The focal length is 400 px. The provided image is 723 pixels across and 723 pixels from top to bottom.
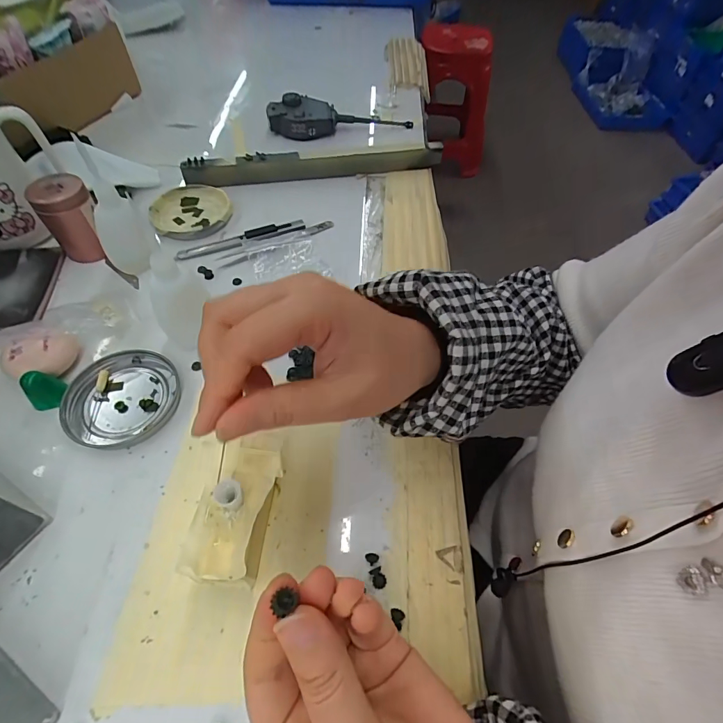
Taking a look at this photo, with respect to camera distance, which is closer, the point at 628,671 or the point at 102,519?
the point at 628,671

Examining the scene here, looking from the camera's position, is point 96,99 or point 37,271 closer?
point 37,271

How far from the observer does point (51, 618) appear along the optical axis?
0.730 feet

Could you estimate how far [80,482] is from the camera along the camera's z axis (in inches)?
10.34

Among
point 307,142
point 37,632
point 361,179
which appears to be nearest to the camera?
point 37,632

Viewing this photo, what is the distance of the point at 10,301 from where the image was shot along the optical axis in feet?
1.120

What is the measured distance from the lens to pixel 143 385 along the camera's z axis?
1.003 ft

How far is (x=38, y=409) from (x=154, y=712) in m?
0.214

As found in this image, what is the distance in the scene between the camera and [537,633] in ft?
0.877

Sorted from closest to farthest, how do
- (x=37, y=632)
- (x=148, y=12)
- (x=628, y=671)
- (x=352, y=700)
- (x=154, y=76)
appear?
(x=352, y=700), (x=628, y=671), (x=37, y=632), (x=154, y=76), (x=148, y=12)

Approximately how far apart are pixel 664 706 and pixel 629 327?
0.562 ft

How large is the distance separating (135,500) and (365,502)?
0.149 meters

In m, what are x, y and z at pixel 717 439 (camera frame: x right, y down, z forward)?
(0.144, 0.031, 0.162)

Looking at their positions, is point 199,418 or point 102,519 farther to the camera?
point 102,519

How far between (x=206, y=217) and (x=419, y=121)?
0.325 metres

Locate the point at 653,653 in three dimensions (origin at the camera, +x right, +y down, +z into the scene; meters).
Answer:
(0.118, 0.118, 0.161)

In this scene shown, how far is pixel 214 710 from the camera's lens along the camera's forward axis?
0.665 ft

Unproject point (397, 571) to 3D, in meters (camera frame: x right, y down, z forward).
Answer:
(0.022, 0.127, 0.242)

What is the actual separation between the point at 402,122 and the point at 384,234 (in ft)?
0.806

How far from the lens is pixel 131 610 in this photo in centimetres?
22.6

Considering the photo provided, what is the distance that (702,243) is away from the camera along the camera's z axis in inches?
7.73

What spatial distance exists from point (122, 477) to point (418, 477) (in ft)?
0.657

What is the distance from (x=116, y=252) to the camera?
0.354 m
